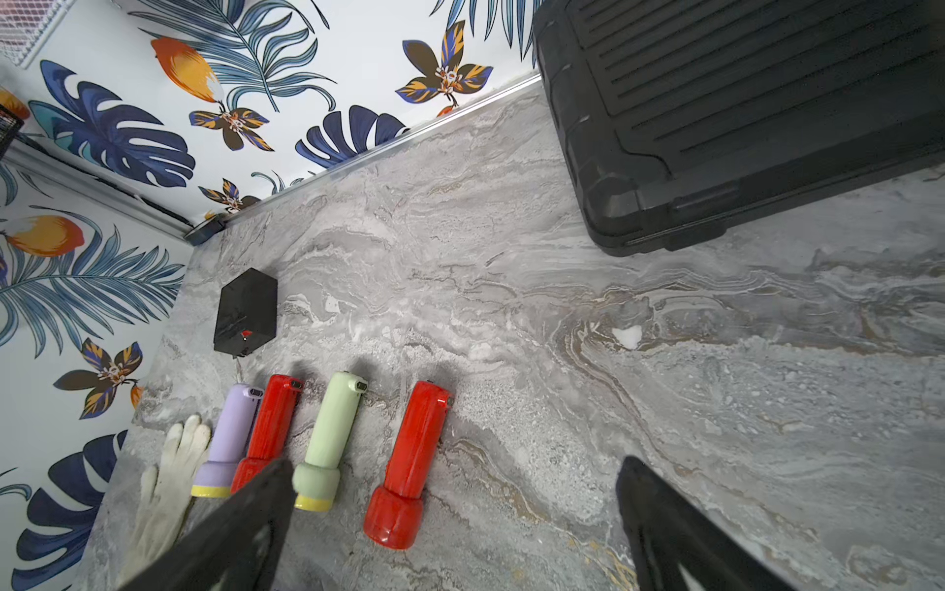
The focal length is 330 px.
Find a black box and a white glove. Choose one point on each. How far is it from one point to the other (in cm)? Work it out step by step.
Black box: pixel (244, 331), depth ≈ 45.0 cm
White glove: pixel (169, 481), depth ≈ 47.1 cm
Difference across the image ≈ 23.6 cm
Depth difference = 47.1 - 45.0 = 2.1 cm
Total distance = sqrt(difference across the image^2 + depth difference^2) = sqrt(23.6^2 + 2.1^2) = 23.7 cm
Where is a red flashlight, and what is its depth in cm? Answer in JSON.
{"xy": [395, 509], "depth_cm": 26.9}
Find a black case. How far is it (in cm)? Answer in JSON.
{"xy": [730, 112], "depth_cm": 21.6}
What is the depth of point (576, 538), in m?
0.24
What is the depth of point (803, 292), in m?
0.23
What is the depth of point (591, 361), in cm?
27.4
